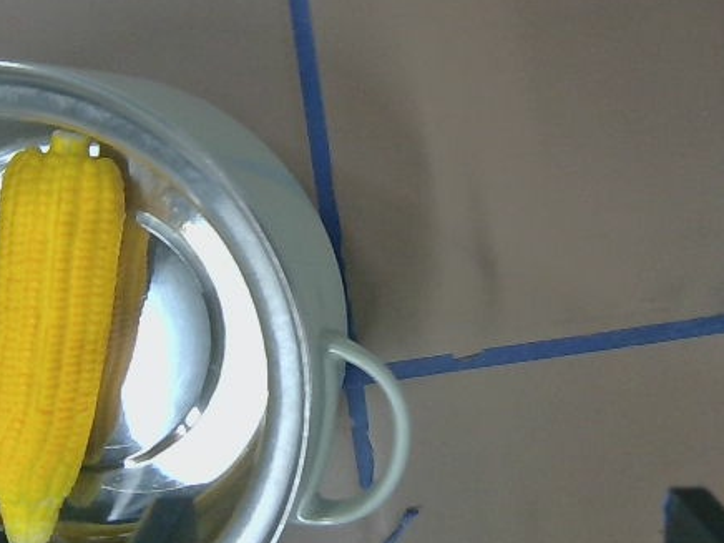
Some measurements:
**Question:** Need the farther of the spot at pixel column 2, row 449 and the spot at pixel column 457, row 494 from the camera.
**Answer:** spot at pixel column 457, row 494

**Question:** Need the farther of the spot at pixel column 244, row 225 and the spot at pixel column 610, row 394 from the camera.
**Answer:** spot at pixel column 610, row 394

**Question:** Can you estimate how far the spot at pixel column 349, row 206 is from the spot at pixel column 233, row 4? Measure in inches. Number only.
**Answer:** 4.7

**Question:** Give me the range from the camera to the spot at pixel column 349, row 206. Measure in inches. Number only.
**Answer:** 15.8

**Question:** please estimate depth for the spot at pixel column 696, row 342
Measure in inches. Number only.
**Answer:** 16.0

